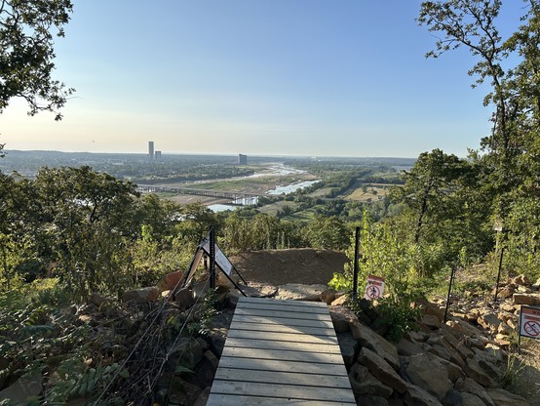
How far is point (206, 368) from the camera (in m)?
2.971
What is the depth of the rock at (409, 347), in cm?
400.4
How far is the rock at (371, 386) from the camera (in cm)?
298.8
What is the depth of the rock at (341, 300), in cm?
435.9
